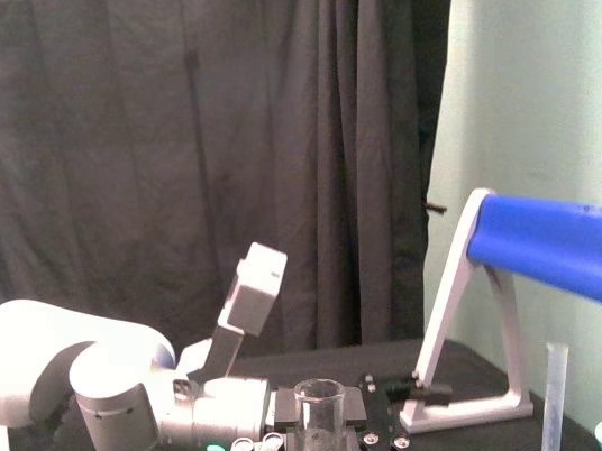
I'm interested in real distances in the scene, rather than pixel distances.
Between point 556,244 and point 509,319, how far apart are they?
0.548ft

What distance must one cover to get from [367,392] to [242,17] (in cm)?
100.1

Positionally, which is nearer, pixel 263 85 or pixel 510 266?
pixel 510 266

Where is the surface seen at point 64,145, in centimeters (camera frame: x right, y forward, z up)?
(-61.4, 114.1, 20.9)

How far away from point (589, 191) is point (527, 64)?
312mm

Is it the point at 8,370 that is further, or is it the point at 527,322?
the point at 527,322

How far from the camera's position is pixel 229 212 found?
116.9 centimetres

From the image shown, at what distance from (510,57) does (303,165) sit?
1.681 ft

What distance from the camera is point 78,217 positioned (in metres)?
1.168

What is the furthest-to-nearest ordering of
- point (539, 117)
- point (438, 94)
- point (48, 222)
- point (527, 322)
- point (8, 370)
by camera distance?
point (48, 222) > point (438, 94) > point (527, 322) > point (539, 117) > point (8, 370)

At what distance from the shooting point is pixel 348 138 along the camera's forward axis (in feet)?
3.119

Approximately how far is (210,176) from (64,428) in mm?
738

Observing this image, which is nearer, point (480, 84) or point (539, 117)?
point (539, 117)

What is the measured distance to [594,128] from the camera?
2.583 ft

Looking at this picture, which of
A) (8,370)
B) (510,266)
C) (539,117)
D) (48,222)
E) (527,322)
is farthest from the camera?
(48,222)

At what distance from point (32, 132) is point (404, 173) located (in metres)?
0.950

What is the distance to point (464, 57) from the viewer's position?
1165 mm

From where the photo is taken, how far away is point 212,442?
31.4cm

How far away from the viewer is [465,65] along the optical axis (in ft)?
3.810

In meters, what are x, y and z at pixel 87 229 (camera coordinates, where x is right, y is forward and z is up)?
(-0.574, 1.172, -0.011)

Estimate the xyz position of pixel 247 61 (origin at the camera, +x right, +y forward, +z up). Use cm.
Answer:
(-13.2, 110.8, 40.6)

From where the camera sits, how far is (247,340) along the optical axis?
119.8cm

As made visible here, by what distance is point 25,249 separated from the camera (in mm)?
1180
